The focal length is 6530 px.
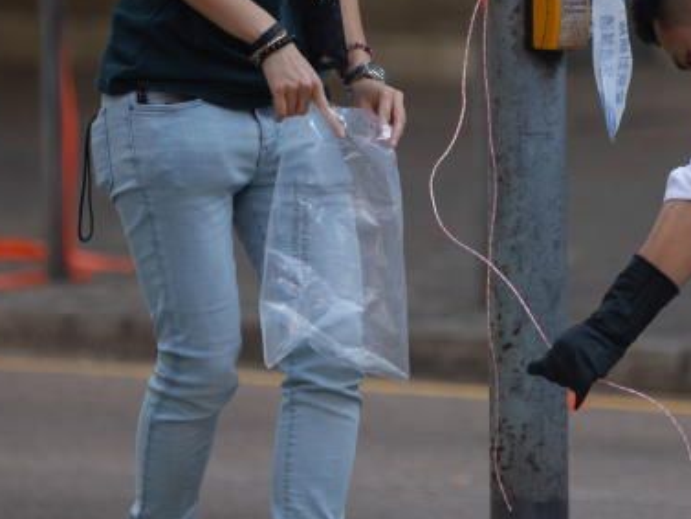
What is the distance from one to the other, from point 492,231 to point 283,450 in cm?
78

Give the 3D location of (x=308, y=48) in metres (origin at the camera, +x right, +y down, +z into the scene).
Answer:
(-0.07, -0.38, 11.86)

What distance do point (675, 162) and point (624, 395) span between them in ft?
27.7

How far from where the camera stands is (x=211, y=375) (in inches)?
459

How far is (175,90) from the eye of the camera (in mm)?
11493

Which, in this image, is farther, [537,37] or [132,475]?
[132,475]

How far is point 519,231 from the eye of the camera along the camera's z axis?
12.2 metres

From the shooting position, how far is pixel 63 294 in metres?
24.4

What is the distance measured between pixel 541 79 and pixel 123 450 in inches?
274

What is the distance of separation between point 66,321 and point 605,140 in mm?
7732

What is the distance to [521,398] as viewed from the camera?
12.2 meters

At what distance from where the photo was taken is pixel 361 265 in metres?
11.8

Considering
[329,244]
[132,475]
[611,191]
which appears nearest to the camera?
[329,244]

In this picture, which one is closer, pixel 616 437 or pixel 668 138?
pixel 616 437

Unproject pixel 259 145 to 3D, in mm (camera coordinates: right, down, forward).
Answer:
(-153, -202, 11615)

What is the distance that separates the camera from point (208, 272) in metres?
11.6

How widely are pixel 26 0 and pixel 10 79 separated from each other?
9.51ft

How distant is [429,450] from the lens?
19.1m

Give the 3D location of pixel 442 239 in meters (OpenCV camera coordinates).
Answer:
(0.39, -0.08, 26.37)

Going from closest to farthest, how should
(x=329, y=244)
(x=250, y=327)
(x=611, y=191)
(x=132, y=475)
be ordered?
(x=329, y=244)
(x=132, y=475)
(x=250, y=327)
(x=611, y=191)

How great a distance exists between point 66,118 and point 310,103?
47.9 ft

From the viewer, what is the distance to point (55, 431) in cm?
1977
